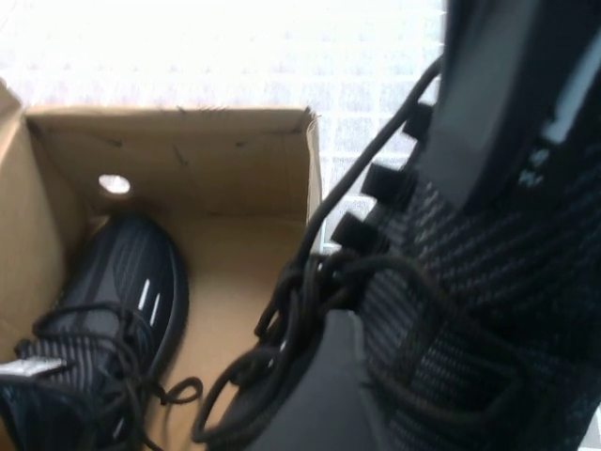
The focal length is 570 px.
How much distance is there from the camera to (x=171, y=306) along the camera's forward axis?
0.417 meters

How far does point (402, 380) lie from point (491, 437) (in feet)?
0.075

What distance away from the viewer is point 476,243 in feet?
0.410

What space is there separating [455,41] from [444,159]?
0.024 meters

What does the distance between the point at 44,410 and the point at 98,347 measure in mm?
50

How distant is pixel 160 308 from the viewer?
0.407 m

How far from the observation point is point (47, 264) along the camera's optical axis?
0.439m

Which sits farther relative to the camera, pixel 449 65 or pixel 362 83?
pixel 362 83

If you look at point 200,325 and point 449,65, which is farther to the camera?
point 200,325

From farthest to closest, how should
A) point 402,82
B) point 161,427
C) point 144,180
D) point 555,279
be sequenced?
point 402,82
point 144,180
point 161,427
point 555,279

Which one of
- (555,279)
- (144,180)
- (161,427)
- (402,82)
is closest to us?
(555,279)

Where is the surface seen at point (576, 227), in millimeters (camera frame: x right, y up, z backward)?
(58, 2, -119)

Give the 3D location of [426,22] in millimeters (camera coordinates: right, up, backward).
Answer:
(133, 223, -591)

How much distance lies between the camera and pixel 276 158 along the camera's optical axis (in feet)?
1.369

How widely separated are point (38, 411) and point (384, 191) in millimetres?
263

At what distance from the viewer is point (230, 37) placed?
2.002 ft

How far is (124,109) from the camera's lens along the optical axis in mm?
397

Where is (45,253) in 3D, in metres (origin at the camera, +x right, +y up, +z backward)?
(-0.192, -0.011, -0.437)

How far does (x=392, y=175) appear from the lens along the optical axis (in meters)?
0.150

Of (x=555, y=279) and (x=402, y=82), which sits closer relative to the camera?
(x=555, y=279)

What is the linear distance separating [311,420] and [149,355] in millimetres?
341

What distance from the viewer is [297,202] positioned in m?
0.462
